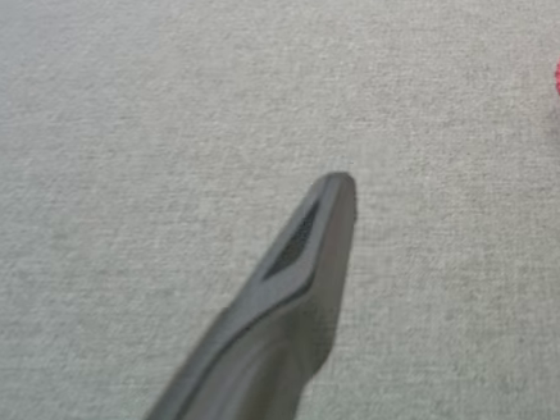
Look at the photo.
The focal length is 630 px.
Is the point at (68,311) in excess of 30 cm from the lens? No
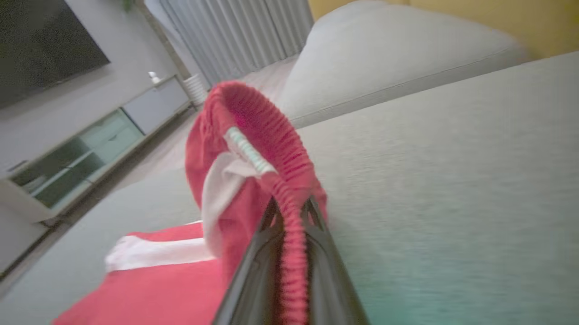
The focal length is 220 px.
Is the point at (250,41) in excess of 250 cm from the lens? Yes
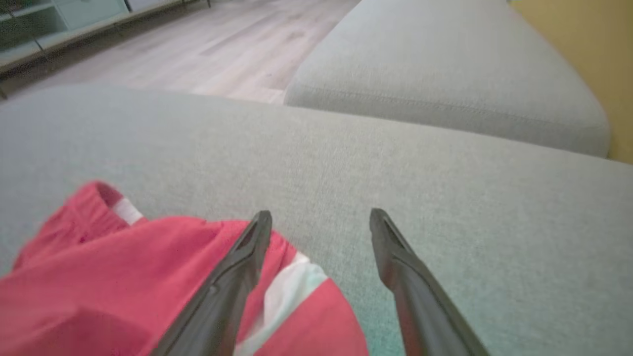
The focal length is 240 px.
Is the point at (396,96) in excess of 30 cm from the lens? Yes
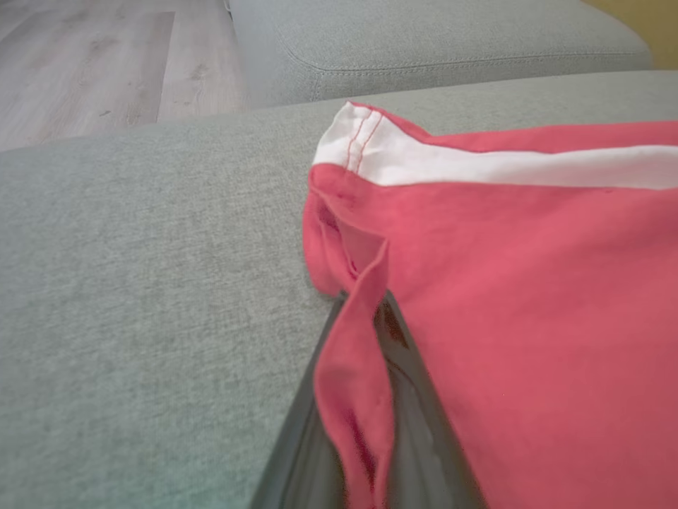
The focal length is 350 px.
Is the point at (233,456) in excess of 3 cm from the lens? Yes
